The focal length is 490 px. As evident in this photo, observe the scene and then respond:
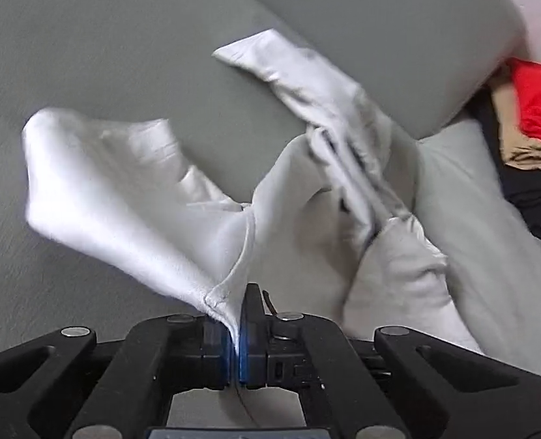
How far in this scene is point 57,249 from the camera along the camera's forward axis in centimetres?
21.2

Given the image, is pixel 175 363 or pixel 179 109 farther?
pixel 179 109

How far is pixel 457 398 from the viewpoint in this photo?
0.233ft

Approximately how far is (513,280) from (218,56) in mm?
390

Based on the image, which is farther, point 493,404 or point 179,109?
point 179,109

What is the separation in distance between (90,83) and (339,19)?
0.370 meters

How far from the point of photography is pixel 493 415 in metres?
0.066

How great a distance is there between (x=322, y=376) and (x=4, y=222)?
175mm

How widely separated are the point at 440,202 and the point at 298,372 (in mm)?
495

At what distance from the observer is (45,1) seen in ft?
0.920

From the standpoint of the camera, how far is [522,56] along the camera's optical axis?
70.9 centimetres

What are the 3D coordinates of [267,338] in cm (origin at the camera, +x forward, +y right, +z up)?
(10.8, -0.1, -2.7)

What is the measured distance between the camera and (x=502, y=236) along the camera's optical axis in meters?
0.526

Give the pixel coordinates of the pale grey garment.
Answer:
(135,204)

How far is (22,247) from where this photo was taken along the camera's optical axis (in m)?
0.198

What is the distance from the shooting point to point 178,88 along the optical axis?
0.339 m

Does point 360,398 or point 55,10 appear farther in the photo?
point 55,10

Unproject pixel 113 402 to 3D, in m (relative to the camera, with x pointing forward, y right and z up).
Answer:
(0.069, -0.024, -0.029)
